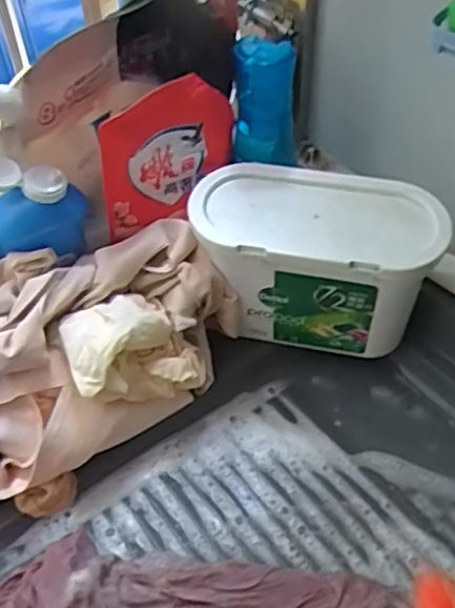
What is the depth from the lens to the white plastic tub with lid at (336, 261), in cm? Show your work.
Opposite edges: (192, 228), (453, 228)
Physical size across the line of sight ≈ 23.6 cm
Size in pixels = 453 - 192 = 261 px
Focal length ≈ 640 px
Depth = focal length · physical size / size in pixels = 640 · 23.6 / 261 = 57.9 cm
